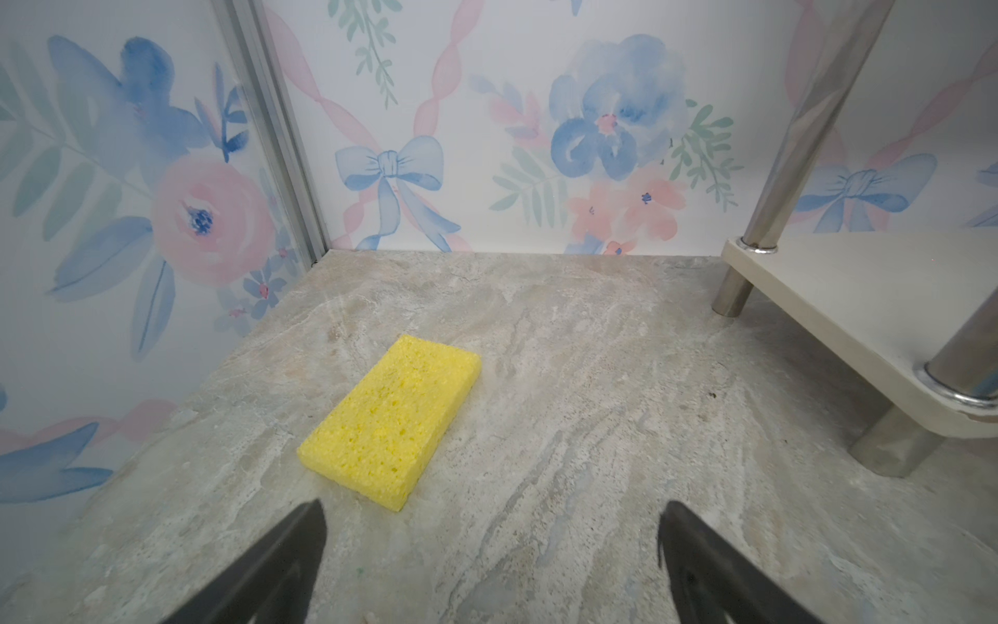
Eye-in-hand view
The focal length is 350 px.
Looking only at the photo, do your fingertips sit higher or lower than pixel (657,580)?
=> Higher
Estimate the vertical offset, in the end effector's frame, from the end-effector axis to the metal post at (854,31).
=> Up: 5.6 inches
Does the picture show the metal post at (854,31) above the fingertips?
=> Yes
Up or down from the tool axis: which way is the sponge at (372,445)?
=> Down
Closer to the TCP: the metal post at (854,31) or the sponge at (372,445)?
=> The sponge
